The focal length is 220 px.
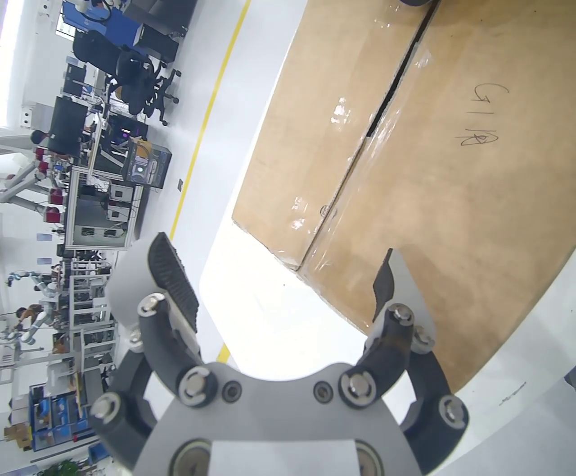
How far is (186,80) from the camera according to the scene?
242.9 centimetres

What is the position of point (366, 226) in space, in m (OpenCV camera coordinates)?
(0.057, -0.010, 0.143)

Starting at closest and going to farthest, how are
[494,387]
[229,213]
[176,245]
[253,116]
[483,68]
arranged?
[483,68] < [494,387] < [229,213] < [253,116] < [176,245]

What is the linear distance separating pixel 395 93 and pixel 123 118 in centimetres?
426.2

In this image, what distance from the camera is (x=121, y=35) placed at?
278.0 centimetres

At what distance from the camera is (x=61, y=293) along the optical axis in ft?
12.965

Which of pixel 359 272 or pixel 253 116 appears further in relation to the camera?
pixel 253 116

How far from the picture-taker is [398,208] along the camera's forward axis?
0.129 m

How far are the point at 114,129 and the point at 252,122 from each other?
2.809 m

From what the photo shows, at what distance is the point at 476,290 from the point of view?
0.103m

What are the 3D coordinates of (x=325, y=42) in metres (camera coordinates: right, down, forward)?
(0.037, -0.166, 0.172)

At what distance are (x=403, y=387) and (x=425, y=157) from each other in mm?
284

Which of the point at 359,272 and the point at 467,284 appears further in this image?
the point at 359,272

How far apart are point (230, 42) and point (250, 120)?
3.126 ft

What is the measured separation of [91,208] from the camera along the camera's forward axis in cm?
293.4

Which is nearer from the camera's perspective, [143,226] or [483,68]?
[483,68]

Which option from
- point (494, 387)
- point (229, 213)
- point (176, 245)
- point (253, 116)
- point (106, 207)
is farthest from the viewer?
point (106, 207)

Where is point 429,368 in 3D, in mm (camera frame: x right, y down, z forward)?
(53, 45, 74)

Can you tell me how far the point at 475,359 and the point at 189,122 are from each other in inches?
108.16

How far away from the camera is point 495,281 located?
0.098 metres

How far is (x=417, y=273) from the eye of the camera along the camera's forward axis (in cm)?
12.2

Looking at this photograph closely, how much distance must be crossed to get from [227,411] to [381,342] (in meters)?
0.055

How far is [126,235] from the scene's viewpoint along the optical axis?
3132 mm
